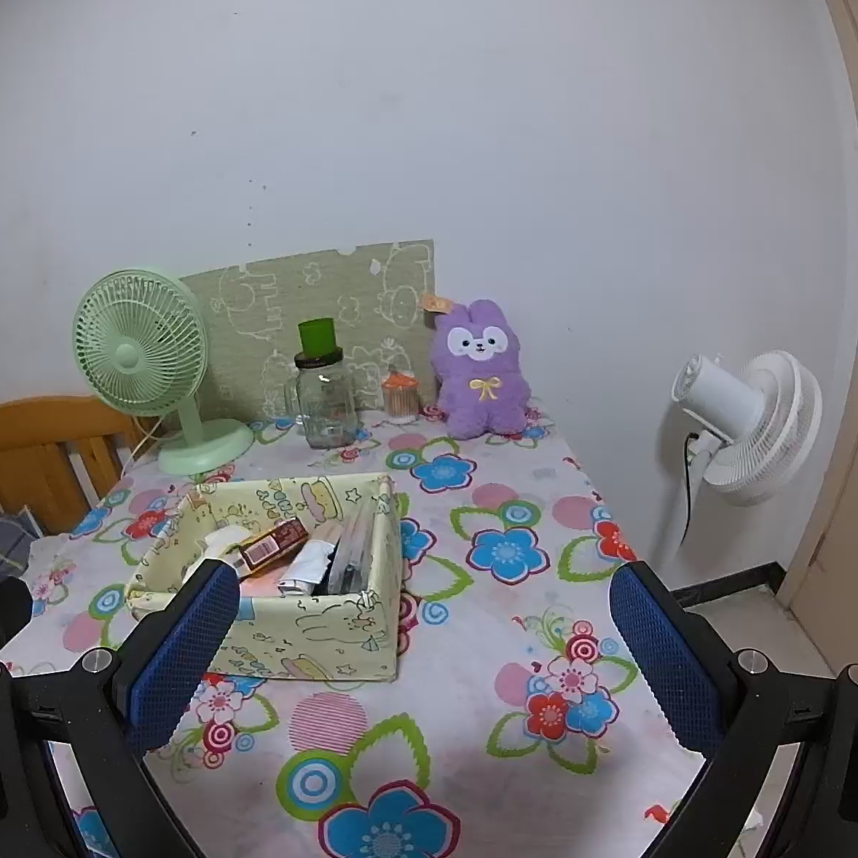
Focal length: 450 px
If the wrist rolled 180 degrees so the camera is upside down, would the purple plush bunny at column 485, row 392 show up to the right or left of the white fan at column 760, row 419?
right
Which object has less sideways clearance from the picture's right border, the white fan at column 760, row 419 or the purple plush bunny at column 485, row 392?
the white fan
